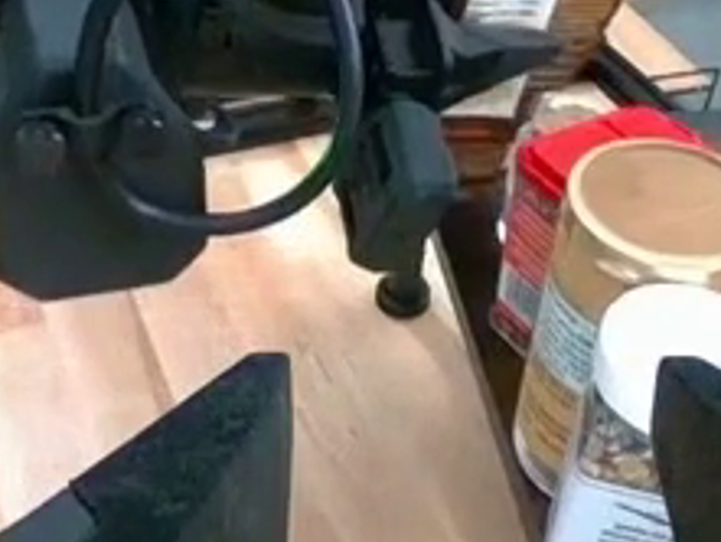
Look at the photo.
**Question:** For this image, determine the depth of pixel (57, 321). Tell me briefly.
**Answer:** Somewhere near 55.1 centimeters.

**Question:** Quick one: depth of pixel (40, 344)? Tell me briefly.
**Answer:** The camera is 53.9 centimeters from pixel (40, 344).

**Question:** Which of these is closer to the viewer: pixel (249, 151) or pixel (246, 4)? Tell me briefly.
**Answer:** Pixel (246, 4) is closer.

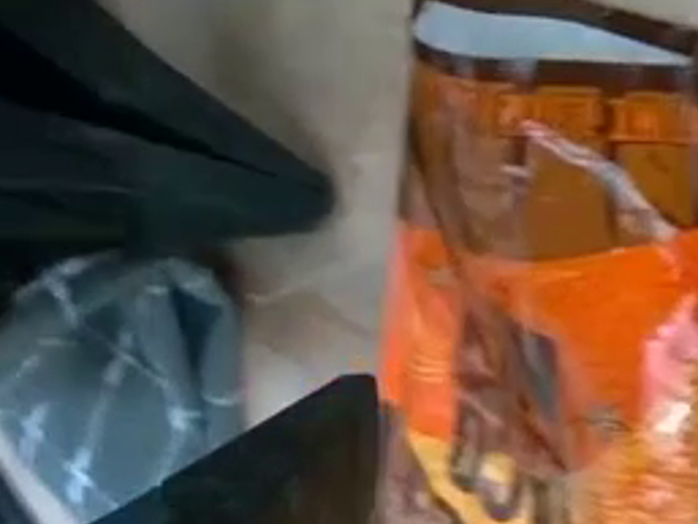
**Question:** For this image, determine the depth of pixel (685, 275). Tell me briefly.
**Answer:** Somewhere near 9.9 centimeters.

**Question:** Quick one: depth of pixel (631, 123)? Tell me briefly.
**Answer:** The camera is 9.9 centimeters from pixel (631, 123).

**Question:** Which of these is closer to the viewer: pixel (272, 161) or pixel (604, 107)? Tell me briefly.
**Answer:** Pixel (604, 107) is closer.

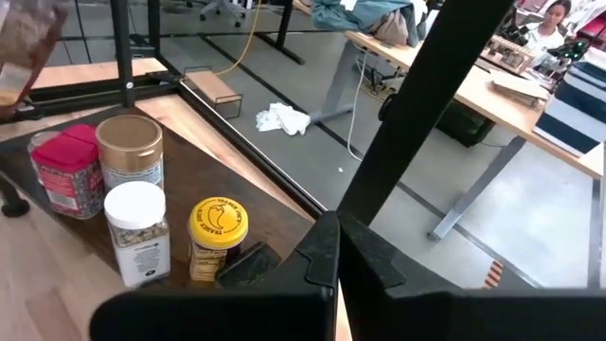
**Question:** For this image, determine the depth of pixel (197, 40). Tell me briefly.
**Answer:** Somewhere near 297.3 centimeters.

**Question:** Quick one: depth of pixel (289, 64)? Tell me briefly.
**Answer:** The camera is 315.6 centimeters from pixel (289, 64).

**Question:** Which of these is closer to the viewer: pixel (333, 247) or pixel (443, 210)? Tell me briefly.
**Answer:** Pixel (333, 247) is closer.

